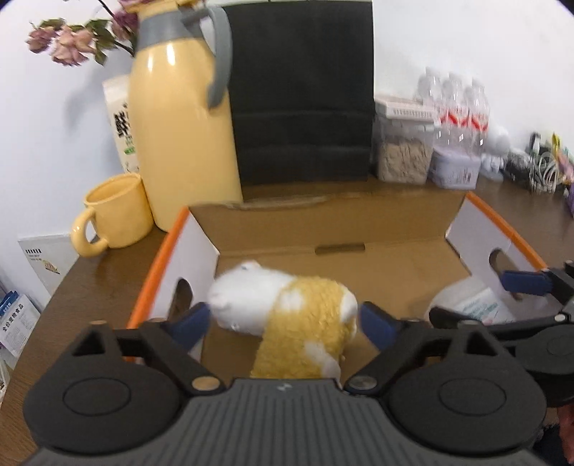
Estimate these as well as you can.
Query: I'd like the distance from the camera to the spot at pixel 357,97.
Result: 14.6 inches.
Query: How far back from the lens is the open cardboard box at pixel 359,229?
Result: 11.3 inches.
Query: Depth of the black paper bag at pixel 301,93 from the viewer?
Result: 14.9 inches.
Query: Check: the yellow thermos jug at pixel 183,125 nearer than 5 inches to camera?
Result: No.
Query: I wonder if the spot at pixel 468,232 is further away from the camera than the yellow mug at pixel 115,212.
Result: No.
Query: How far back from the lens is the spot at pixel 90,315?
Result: 9.0 inches.
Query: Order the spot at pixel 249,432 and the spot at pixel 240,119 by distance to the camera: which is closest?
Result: The spot at pixel 249,432.
